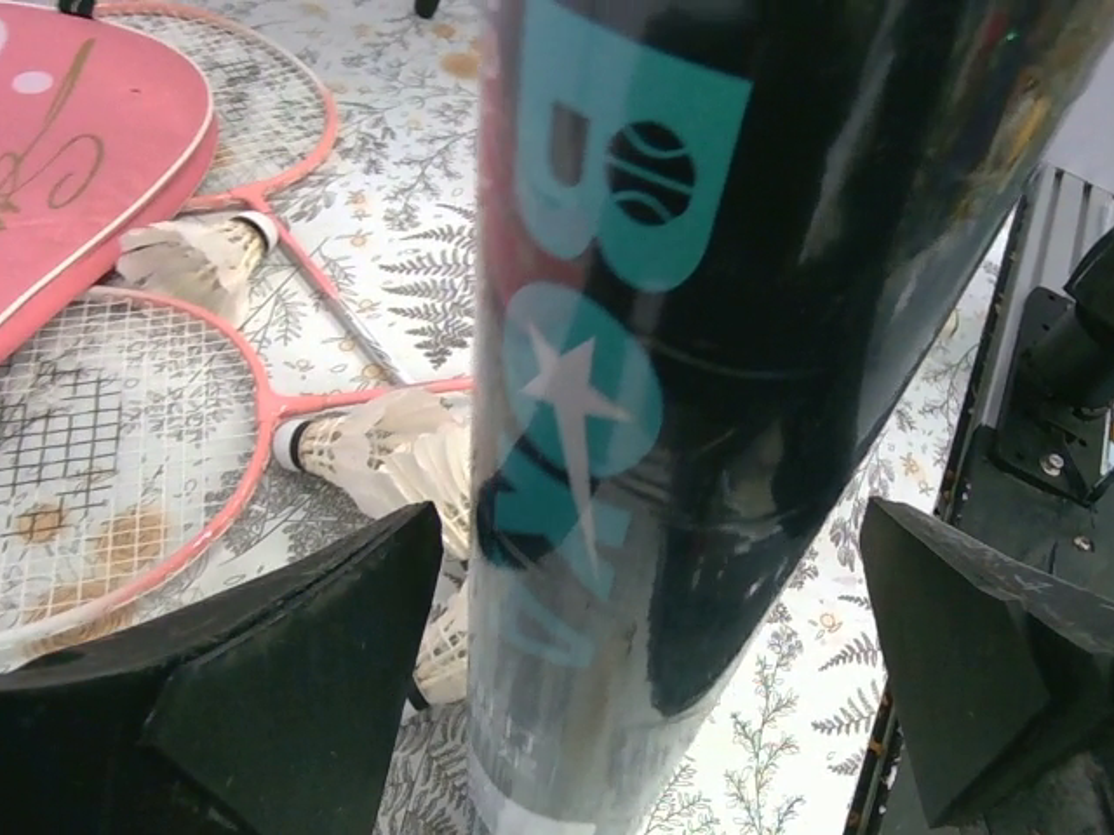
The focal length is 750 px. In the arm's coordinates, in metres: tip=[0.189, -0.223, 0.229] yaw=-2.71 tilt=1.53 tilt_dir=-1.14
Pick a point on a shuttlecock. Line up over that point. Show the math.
Shuttlecock: pixel (369, 446)
Where the gripper would land: (550, 775)
Error right in the picture ≈ -0.097 m
Error up in the picture ≈ 0.122 m
Picture right, in the arm's axes = (cos(yaw), sin(yaw)) = (cos(-2.71), sin(-2.71)) = (-0.908, -0.418)
Picture up, in the arm's axes = (-sin(yaw), cos(yaw)) = (0.418, -0.908)
Move = error right × picture right + error up × picture up = -0.097 × (-0.908, -0.418) + 0.122 × (0.418, -0.908) = (0.139, -0.070) m
New position = tip + move = (0.189, -0.223) + (0.139, -0.070) = (0.328, -0.293) m
Length of the move = √(0.139² + (-0.070)²) = 0.156 m
Lined up before the move (within 0.02 m)? 0.156 ≥ 0.02, so no
